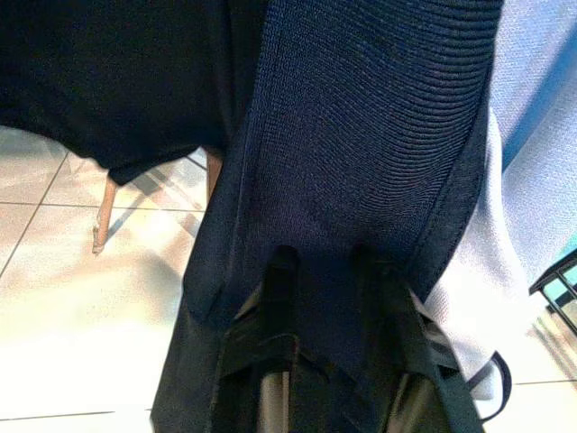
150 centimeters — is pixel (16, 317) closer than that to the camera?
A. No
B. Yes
B. Yes
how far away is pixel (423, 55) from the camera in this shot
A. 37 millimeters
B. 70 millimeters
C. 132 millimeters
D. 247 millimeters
B. 70 millimeters
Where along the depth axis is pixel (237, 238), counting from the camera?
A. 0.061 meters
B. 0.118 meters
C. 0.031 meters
B. 0.118 meters
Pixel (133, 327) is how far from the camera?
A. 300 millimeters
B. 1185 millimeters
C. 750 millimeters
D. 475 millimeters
C. 750 millimeters
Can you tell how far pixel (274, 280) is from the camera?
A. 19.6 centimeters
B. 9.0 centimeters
B. 9.0 centimeters
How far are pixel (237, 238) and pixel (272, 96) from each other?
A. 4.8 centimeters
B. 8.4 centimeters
A. 4.8 centimeters
